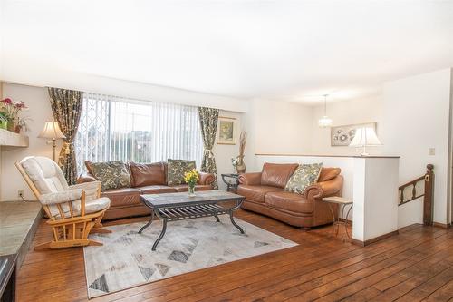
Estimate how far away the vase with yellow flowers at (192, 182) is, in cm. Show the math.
Edges: (186, 171), (194, 195)
True span ~ 33.8 cm
Span in the image = sqrt((194 - 186)**2 + (195 - 171)**2) = 25 px
Focal length ~ 240 px
Depth = focal length * true span / span in the image = 240 * 33.8 / 25 = 324.5 cm
